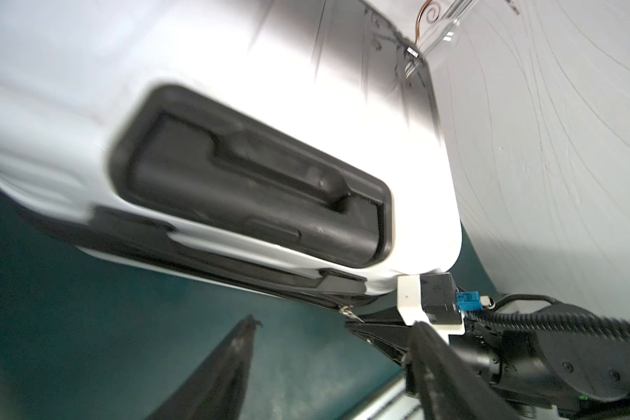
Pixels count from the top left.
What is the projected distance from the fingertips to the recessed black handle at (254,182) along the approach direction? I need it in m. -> 0.077 metres
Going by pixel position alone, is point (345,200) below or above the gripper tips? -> Above
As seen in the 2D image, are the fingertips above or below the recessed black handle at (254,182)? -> Below
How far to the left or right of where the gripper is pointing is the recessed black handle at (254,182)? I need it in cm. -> Left by 5.0 centimetres
